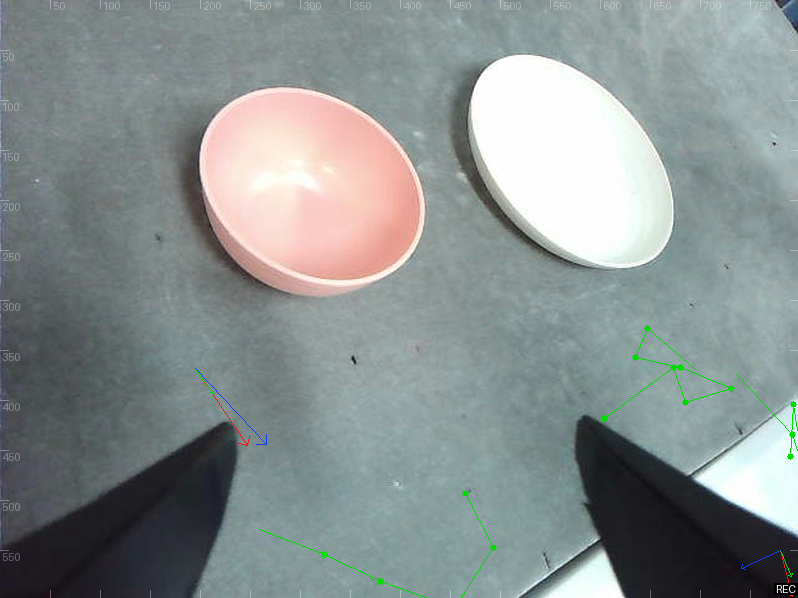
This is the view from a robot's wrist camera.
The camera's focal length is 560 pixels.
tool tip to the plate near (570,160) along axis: 15.4 in
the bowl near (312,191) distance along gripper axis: 9.7 in
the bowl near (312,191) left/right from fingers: left: 2.4 in
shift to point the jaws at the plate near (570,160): right: 5.4 in, up: 0.5 in
